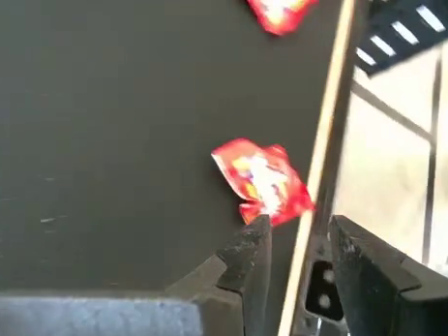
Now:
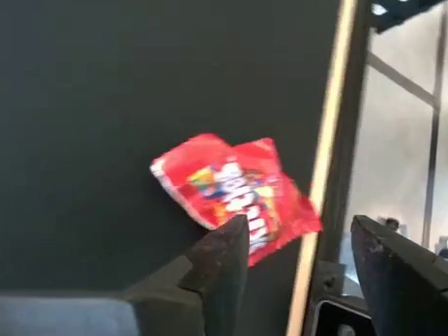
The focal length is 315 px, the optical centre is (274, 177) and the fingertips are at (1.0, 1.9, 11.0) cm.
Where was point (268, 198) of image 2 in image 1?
[281, 182]
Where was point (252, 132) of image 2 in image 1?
[270, 139]
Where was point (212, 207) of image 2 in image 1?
[246, 184]
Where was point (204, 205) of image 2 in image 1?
[242, 183]
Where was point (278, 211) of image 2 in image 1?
[286, 192]
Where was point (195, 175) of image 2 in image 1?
[238, 162]
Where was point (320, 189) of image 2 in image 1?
[315, 184]
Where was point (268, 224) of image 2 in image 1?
[281, 199]
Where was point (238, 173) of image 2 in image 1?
[263, 165]
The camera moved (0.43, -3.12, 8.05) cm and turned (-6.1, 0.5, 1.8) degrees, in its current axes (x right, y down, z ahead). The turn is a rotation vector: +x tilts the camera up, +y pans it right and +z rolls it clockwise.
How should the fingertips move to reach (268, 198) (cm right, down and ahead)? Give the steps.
Match in image 1: (281, 182)
Lens distortion: small
Without the rotation = (281, 182) rotated by (6.1, -0.5, -1.8) degrees = (278, 148)
Parallax in y = 148 − 198 = -50 px
Pixels from centre = 148 − 177 = -29 px
Depth = (focal length × move down − pixels from centre × move ahead) ÷ parallax = (315 × (-3.12) − (-29) × 8.05) ÷ (-50) = (-982.8 − (-233.45)) ÷ (-50) = -749.35 ÷ (-50) = 15.0 cm
Right of the camera = (x − centre x) × depth ÷ focal length = (268 − 274) × 15.0 ÷ 315 = -0.3 cm
Down from the camera = (y − centre y) × depth ÷ focal length = (198 − 177) × 15.0 ÷ 315 = 1.0 cm
From the fingertips = (right, down, depth) − fingertips = (-0.3, 1.0, 15.0) − (1.0, 1.9, 11.0) = (-1.3, -0.9, 4.0) cm
If I closed now, would that point be between the fingertips? no
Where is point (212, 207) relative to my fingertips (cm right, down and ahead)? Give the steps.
Match in image 1: (246, 184)
Lens distortion: small
Without the rotation = (246, 184) rotated by (6.1, -0.5, -1.8) degrees = (243, 151)
Parallax in y = 151 − 207 = -56 px
Pixels from centre = 151 − 177 = -26 px
Depth = (focal length × move down − pixels from centre × move ahead) ÷ parallax = (315 × (-3.12) − (-26) × 8.05) ÷ (-56) = (-982.8 − (-209.3)) ÷ (-56) = -773.5 ÷ (-56) = 13.8 cm
Right of the camera = (x − centre x) × depth ÷ focal length = (212 − 274) × 13.8 ÷ 315 = -2.7 cm
Down from the camera = (y − centre y) × depth ÷ focal length = (207 − 177) × 13.8 ÷ 315 = 1.3 cm
From the fingertips = (right, down, depth) − fingertips = (-2.7, 1.3, 13.8) − (1.0, 1.9, 11.0) = (-3.7, -0.6, 2.8) cm
If I closed now, would that point be between the fingertips? no
